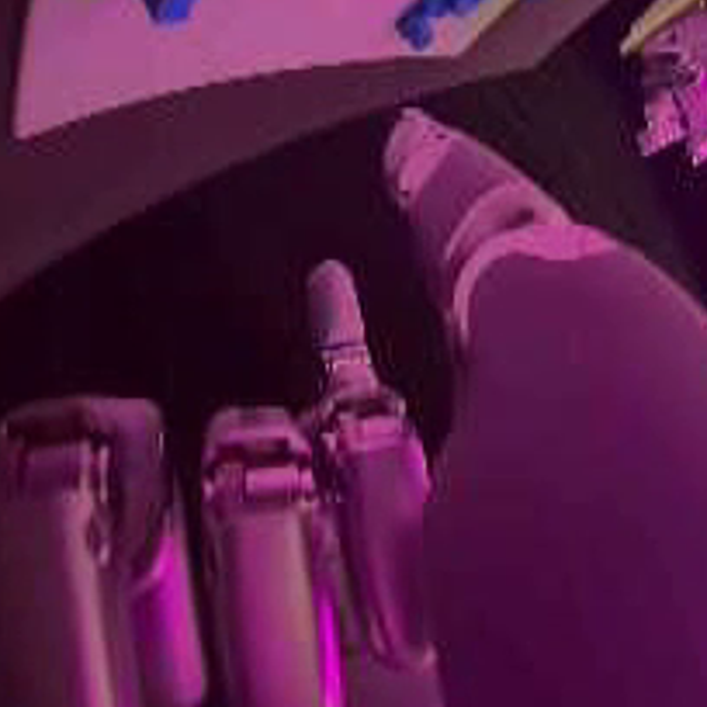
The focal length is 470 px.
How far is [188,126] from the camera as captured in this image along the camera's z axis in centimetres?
24.3

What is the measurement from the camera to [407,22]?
27.2 centimetres

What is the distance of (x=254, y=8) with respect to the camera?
7.24 inches

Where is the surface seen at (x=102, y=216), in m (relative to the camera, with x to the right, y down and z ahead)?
(-0.144, -0.060, 0.245)

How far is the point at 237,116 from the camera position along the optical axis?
0.273 meters

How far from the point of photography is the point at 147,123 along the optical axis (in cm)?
21.1

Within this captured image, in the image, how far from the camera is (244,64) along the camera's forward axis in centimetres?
21.7

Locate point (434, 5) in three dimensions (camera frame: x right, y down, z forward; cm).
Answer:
(4.4, -17.7, 26.1)

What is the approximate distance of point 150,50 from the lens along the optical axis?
16.4 cm

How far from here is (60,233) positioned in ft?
0.732

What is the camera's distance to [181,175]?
28.2 cm

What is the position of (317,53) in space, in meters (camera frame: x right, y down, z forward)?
(-0.026, -0.140, 0.257)

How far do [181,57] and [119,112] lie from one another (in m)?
0.035
